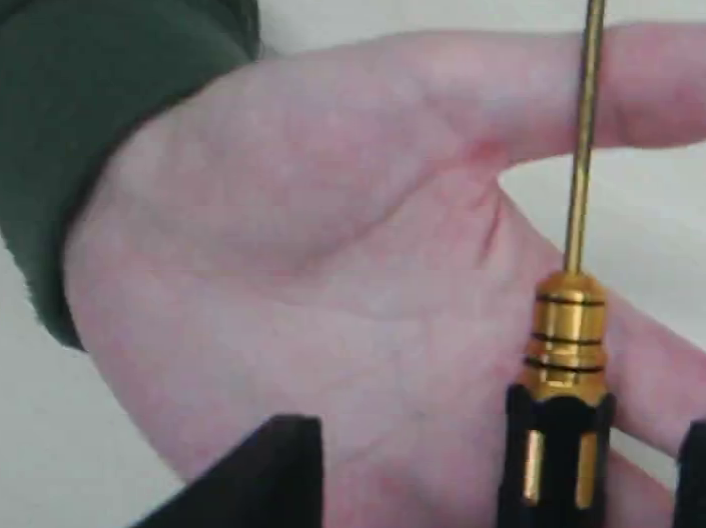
To slide the palm at pixel x=340, y=250 away from the screwdriver at pixel x=556, y=511, which way do I push it, right or left, from the camera's view? Answer: left
A curtain drawn sideways across the camera's view hides the palm at pixel x=340, y=250 sooner than the screwdriver at pixel x=556, y=511. Was it drawn from the left or right? Answer: left
